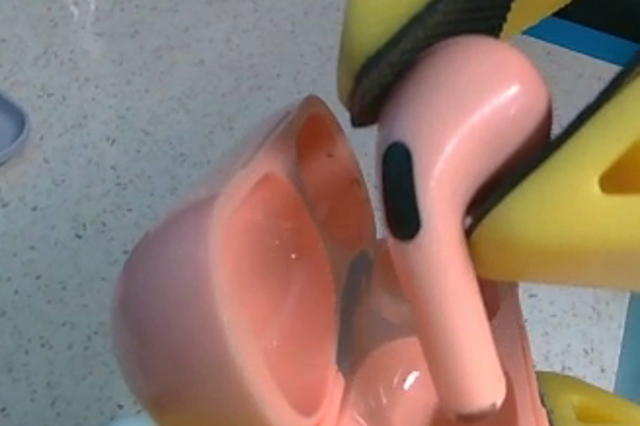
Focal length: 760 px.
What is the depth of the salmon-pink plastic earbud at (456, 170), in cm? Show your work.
True size ≈ 2.7 cm
Endpoints: (427, 359), (477, 36)
Size in the image = √((477 − 427)² + (359 − 36)²) = 327 px
Distance = focal length × true size ÷ size in the image = 760 × 2.7 ÷ 327 = 6.3 cm
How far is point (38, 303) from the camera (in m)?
0.407
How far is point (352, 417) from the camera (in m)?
0.065
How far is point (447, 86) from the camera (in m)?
0.063
